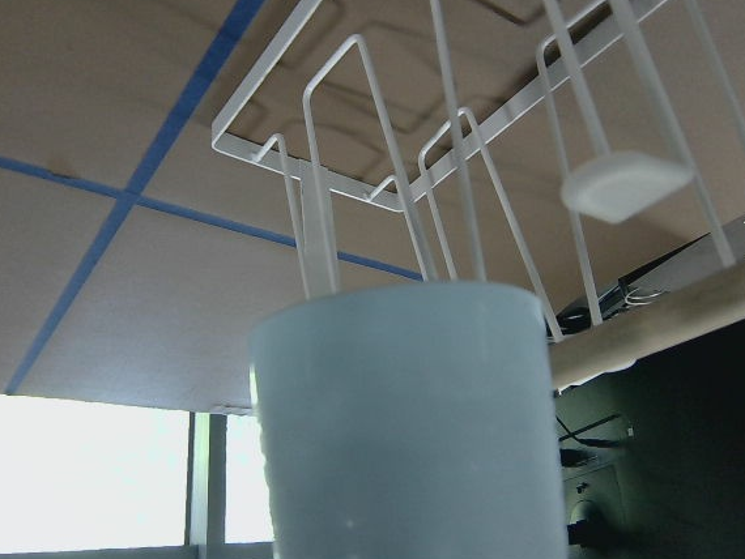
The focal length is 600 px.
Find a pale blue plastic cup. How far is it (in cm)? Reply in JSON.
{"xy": [405, 431], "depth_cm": 10.8}
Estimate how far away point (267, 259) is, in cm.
44.9
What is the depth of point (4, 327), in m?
0.501
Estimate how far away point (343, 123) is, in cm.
32.8
